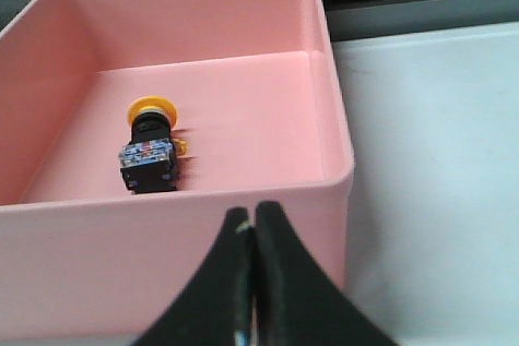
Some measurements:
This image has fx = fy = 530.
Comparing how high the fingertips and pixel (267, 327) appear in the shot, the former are higher.
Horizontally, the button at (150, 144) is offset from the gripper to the left.
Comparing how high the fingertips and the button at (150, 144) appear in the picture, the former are lower.
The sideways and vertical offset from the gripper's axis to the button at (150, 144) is 2.7 inches to the left and 3.3 inches down.
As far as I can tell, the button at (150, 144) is 14.2 inches from the camera.
